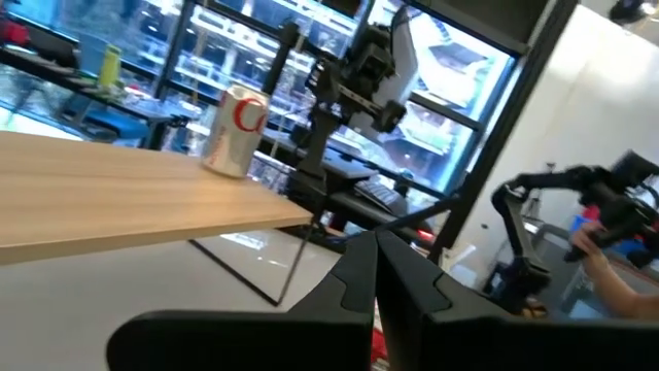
**Question:** Estimate depth: the surface at column 55, row 77. [m] Return JSON.
**Answer:** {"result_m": 1.71}

**Question:** Would you say the surface at column 637, row 136 lies more than 1 metre from where the camera is? Return JSON.
**Answer:** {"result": true}

**Question:** How much farther from the viewer is the surface at column 611, row 63 than the surface at column 25, row 335? [m] Return JSON.
**Answer:** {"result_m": 2.78}

